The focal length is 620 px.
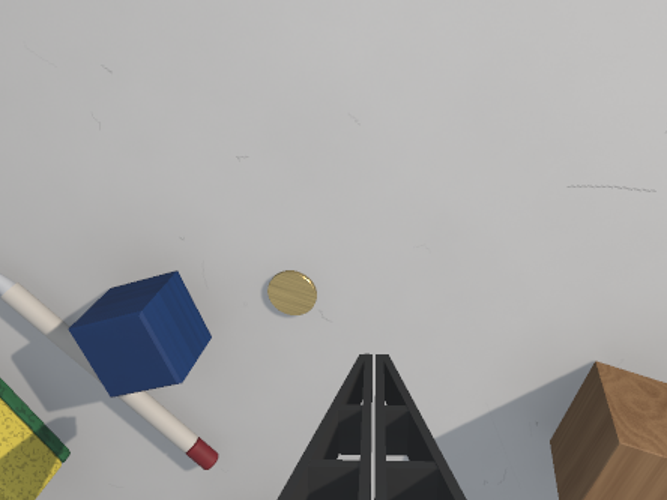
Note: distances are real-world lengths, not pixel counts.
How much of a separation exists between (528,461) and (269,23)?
0.623 feet

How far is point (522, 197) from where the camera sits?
0.646 ft

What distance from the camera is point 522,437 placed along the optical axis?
24.0 centimetres

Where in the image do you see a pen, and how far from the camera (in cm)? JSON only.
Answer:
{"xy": [65, 341], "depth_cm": 25.2}

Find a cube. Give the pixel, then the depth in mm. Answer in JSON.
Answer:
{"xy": [141, 335], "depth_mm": 213}

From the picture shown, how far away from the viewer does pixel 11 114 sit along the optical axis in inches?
8.68

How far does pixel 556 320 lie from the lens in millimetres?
214

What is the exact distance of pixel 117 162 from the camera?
0.221 m

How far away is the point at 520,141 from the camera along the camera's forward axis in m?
0.189

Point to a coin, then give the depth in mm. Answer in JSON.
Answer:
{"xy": [292, 293], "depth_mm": 228}

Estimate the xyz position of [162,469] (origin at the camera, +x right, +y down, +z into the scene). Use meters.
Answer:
(-0.077, 0.100, 0.287)

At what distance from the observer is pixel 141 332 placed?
0.213 m

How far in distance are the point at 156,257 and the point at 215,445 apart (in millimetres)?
92

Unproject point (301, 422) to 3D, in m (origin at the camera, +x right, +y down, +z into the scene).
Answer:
(-0.013, 0.072, 0.259)

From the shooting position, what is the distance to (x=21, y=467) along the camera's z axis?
27.0 cm
